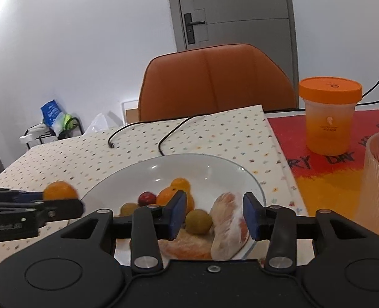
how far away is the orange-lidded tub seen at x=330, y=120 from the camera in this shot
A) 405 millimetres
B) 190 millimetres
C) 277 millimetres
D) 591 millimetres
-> C) 277 millimetres
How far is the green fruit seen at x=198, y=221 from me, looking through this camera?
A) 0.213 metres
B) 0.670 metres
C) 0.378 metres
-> A) 0.213 metres
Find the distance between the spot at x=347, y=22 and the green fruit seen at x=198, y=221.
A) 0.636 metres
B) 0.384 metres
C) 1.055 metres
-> C) 1.055 metres
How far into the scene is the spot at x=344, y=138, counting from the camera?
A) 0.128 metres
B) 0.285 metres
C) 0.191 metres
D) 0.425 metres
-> B) 0.285 metres
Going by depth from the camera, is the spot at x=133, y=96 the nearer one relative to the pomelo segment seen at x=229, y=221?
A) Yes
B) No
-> B) No
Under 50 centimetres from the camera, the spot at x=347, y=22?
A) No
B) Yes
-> A) No
